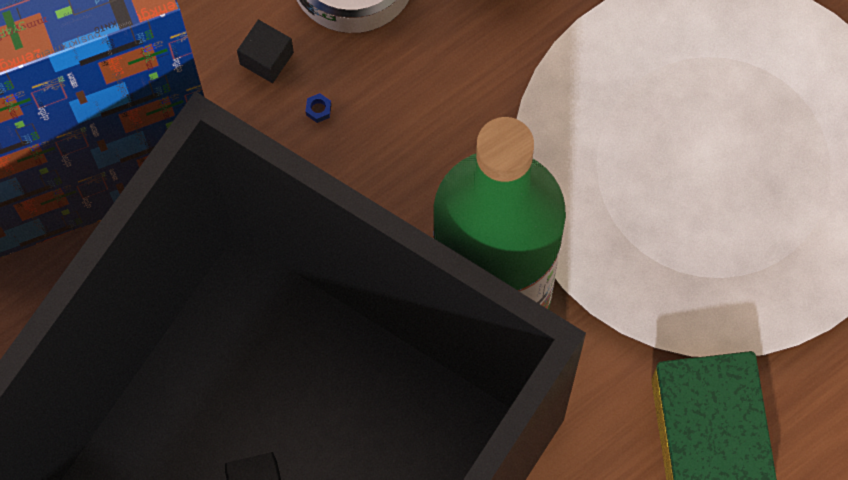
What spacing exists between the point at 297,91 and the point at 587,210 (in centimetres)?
21.2

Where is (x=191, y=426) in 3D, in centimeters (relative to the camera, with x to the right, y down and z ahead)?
(-14.9, 11.9, 140.6)

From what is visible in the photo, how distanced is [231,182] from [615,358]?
0.282 m

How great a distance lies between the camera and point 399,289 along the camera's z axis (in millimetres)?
1307

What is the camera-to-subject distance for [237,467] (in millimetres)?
1390

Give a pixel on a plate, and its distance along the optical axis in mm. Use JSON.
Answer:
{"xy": [700, 169], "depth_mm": 1454}

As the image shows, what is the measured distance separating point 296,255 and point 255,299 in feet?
0.190

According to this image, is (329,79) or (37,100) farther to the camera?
(329,79)

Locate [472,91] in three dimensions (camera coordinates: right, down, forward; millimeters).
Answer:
(33, -100, 1476)

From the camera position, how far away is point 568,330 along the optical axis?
119.9cm

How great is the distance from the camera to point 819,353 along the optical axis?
1.421m

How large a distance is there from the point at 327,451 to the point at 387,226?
0.236 metres

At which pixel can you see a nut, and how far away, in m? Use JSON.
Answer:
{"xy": [314, 101], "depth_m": 1.468}

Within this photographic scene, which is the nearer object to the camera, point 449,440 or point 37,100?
point 37,100

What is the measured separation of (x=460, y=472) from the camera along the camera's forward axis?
1396 mm

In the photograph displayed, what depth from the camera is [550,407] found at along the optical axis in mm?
1260

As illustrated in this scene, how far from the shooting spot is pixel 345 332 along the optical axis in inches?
56.04

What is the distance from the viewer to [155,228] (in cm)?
127.5
